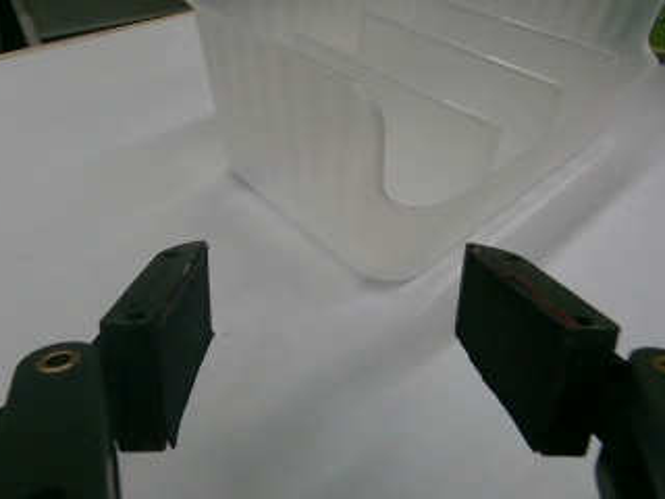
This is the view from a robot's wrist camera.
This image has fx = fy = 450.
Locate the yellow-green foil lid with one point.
can't see any yellow-green foil lid

